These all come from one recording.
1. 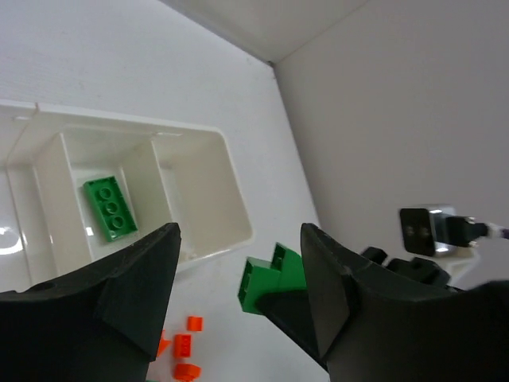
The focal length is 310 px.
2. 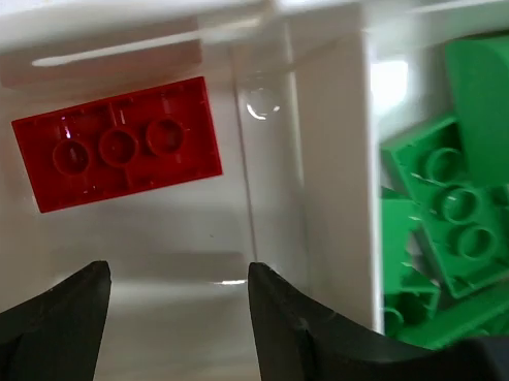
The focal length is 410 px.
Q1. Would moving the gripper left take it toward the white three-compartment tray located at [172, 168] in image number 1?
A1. Yes

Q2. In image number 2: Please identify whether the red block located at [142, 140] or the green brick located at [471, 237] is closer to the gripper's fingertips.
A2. The red block

